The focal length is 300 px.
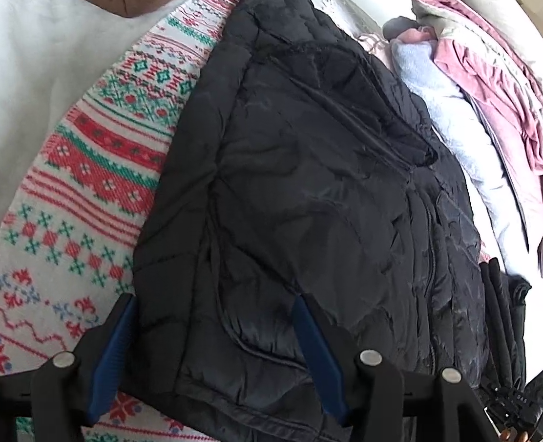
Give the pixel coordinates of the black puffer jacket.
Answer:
(304, 190)

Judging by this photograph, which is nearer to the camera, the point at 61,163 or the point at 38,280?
the point at 38,280

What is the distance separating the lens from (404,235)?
25.4 centimetres

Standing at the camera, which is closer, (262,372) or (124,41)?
(262,372)

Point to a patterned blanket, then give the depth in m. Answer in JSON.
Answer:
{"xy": [91, 190], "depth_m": 0.119}

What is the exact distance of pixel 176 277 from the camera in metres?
0.109

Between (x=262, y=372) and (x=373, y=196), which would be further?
(x=373, y=196)

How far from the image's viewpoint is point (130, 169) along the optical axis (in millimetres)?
138

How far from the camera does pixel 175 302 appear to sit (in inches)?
4.13

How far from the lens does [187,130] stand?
14.6 centimetres

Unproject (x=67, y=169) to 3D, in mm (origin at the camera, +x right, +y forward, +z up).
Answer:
(-92, 113, 24)

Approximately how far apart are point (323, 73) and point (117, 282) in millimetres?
226

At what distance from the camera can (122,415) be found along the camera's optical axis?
9.2 cm

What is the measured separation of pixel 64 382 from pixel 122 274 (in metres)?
0.066

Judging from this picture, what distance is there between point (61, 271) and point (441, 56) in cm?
72.9

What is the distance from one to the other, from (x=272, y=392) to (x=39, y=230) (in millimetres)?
118

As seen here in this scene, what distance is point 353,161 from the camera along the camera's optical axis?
0.768ft

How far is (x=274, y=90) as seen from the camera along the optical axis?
20.7cm

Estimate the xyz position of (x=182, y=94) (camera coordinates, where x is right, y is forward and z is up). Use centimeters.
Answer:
(-5.7, 18.3, 8.6)
